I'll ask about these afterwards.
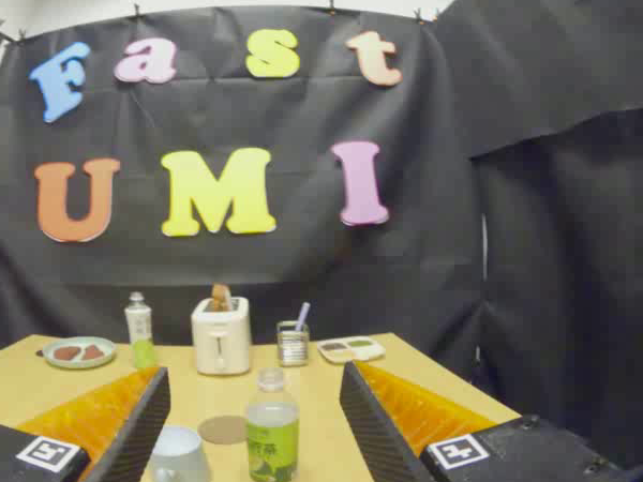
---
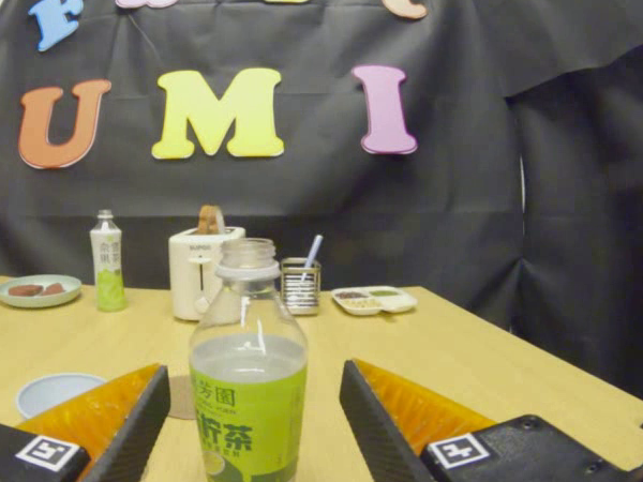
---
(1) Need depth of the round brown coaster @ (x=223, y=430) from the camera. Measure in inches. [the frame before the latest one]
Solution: 16.8 inches.
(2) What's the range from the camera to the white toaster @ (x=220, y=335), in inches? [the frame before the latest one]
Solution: 25.6 inches.
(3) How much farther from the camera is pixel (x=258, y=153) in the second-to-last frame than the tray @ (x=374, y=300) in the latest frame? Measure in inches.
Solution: 13.4 inches.
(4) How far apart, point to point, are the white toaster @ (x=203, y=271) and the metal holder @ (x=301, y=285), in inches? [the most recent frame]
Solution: 7.1 inches.
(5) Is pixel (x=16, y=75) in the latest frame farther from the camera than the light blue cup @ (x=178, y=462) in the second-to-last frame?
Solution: Yes.
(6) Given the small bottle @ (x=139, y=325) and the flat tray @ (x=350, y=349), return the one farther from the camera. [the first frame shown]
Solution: The flat tray.
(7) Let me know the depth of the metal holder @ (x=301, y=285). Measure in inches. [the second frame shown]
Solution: 23.9 inches.
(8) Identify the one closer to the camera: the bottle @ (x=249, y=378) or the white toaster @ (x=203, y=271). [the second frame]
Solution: The bottle.
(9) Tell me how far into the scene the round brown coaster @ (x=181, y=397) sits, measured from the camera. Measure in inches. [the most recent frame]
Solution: 11.5 inches.
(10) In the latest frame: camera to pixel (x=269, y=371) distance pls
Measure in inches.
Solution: 5.3 inches.
